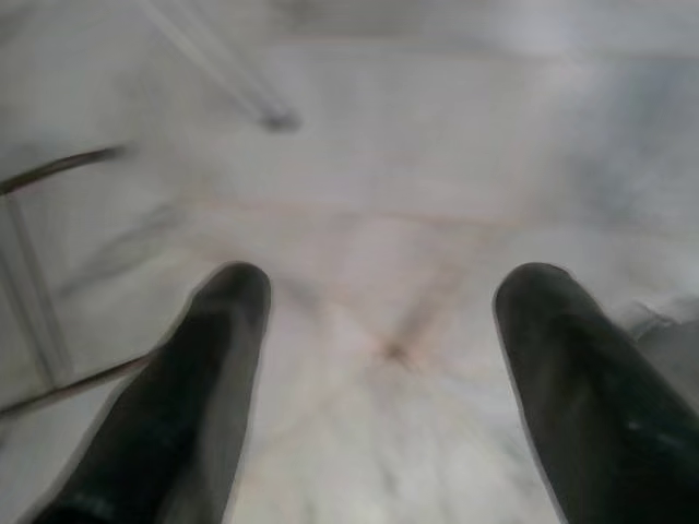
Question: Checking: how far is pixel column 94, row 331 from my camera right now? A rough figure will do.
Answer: Approximately 86 cm.

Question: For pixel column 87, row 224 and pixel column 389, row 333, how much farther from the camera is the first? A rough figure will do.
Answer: Approximately 18 cm.

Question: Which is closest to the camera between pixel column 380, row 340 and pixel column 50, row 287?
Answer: Pixel column 380, row 340.

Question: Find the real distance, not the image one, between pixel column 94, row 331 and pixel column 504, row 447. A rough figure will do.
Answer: Approximately 78 cm.

